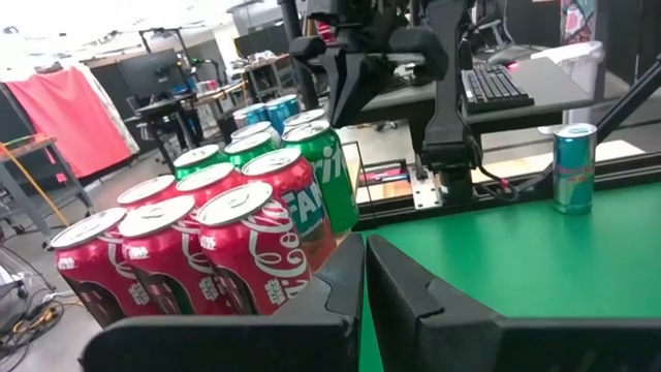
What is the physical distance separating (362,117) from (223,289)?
0.804 m

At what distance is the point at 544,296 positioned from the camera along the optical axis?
41.1cm

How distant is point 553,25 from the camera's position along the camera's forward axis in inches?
150.16

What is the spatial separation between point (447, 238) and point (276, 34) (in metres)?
5.116

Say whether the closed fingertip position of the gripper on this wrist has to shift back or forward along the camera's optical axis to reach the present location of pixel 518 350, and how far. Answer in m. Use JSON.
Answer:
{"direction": "back", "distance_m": 0.074}

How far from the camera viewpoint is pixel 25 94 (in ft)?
12.888

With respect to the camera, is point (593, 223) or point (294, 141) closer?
point (294, 141)

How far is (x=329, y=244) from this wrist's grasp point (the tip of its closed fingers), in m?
0.210

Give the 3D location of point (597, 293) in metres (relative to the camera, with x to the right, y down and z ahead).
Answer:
(0.315, 0.125, 0.394)

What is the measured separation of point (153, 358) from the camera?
0.036 meters

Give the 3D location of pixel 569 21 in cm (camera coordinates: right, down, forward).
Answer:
(242.5, -172.2, 339.4)

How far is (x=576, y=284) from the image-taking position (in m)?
0.413

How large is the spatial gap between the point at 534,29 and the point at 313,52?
15.169 ft

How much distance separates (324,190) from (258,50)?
5.237m

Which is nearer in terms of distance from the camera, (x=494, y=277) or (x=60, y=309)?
(x=494, y=277)

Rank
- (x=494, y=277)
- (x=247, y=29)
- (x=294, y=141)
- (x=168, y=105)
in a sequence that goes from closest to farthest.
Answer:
(x=294, y=141), (x=494, y=277), (x=168, y=105), (x=247, y=29)

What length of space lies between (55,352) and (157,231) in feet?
8.078

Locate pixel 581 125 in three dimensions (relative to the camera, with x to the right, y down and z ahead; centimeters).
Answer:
(37.0, -9.4, 49.3)

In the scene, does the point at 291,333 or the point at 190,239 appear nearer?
the point at 291,333

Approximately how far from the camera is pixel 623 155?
625mm

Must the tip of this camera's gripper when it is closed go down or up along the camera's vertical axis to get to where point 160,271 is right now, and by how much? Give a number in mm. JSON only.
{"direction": "down", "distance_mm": 38}

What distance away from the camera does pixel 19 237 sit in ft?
12.376

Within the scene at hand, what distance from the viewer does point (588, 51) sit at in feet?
7.478

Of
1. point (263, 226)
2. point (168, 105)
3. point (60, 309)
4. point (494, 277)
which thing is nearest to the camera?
point (263, 226)

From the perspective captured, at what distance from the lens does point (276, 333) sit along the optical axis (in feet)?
0.113

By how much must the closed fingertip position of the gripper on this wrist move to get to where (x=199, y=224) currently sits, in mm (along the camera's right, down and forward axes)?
(-98, 5, 110)

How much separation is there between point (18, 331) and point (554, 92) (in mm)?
3207
